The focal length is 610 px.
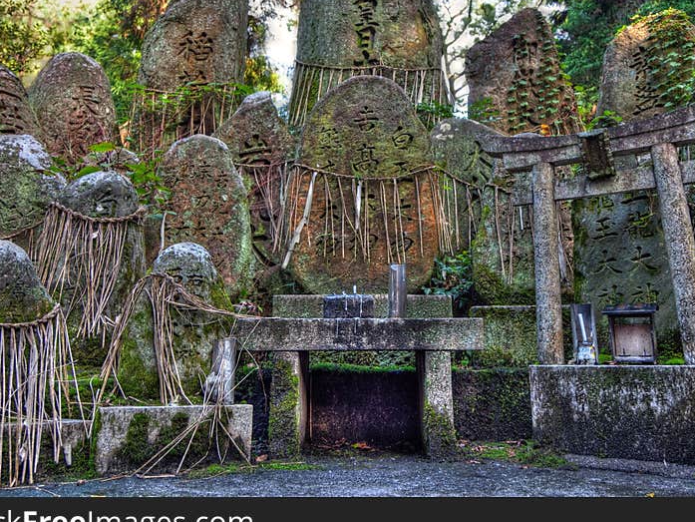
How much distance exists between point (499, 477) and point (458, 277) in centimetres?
276

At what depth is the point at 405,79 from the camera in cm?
986

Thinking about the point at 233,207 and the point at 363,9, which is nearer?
the point at 233,207

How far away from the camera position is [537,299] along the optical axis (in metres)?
4.93

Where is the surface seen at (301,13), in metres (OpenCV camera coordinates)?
(-0.82, -4.42, 10.84)

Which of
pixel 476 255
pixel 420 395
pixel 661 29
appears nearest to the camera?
pixel 420 395

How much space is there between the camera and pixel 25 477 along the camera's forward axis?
352cm

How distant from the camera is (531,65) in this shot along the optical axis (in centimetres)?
873

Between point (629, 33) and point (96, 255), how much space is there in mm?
7918

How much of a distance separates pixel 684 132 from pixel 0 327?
4863 mm

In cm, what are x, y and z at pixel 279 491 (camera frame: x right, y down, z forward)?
(-35, 120, 325)

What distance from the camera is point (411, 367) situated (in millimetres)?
5471

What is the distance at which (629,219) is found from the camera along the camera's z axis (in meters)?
5.42

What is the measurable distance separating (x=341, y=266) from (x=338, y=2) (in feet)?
19.8

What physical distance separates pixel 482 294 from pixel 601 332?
112 cm

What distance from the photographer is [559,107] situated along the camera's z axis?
27.6ft

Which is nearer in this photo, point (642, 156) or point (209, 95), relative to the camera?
point (642, 156)

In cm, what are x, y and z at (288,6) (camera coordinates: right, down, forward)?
(-134, -581, 1386)

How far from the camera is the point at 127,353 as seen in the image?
13.4 feet

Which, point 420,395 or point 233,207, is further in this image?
point 233,207

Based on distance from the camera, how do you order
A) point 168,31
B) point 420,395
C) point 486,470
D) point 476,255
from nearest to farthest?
1. point 486,470
2. point 420,395
3. point 476,255
4. point 168,31

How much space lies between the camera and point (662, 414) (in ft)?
13.4

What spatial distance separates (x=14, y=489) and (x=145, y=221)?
308cm
